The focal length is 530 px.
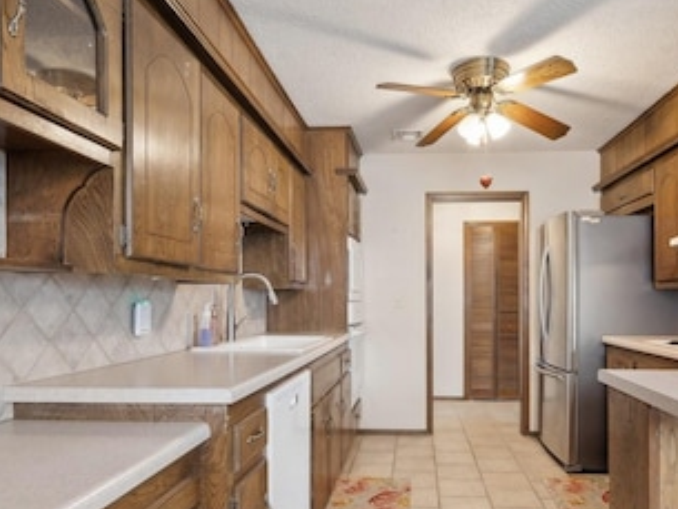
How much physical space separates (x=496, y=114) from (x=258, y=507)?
222 cm

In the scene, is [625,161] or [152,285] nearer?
[152,285]

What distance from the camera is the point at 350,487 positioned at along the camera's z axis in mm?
3068

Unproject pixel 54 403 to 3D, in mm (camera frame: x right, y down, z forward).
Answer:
(-720, 393, 1416)

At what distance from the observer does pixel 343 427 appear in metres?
3.20

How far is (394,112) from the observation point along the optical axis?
11.4 feet

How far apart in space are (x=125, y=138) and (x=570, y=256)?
2.84 meters

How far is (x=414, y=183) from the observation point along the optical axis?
4.43 metres

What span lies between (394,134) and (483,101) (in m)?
1.27

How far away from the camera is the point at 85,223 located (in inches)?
59.3

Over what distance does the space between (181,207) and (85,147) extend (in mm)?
451

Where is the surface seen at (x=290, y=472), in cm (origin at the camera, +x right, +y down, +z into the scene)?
(-17, 83, 195)

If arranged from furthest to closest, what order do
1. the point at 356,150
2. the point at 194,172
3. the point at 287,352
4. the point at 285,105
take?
the point at 356,150, the point at 285,105, the point at 287,352, the point at 194,172

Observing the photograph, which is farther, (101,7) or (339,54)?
(339,54)

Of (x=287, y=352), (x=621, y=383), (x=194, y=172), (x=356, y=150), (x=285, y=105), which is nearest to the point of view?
(x=621, y=383)

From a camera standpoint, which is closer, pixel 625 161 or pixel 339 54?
pixel 339 54

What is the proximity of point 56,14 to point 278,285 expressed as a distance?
206cm

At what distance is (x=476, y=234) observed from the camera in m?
5.97

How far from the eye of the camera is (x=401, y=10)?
229 centimetres

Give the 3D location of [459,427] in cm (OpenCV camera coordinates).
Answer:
(110, 156, 453)

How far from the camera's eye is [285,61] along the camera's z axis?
283 cm

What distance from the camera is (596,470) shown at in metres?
3.21

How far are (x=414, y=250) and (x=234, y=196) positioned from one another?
2305mm
